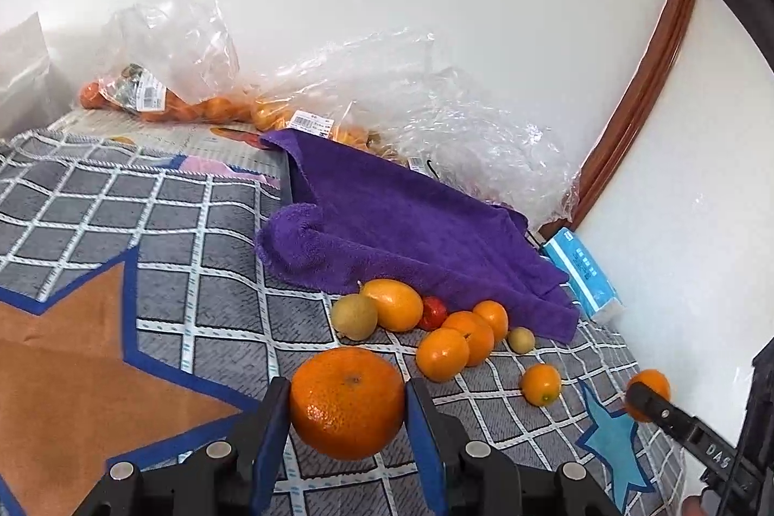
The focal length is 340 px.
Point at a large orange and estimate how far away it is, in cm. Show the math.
Position in the image: (345, 393)
Opposite edges: (290, 403), (404, 403)
Size in the image = 404 − 290 = 114 px
Real size ≈ 3.8 cm
Depth = focal length × real size / size in the image = 340 × 3.8 / 114 = 11.3 cm
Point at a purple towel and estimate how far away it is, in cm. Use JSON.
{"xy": [363, 219], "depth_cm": 30.2}
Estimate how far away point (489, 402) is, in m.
0.202
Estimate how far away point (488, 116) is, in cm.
37.3
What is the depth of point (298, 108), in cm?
37.9
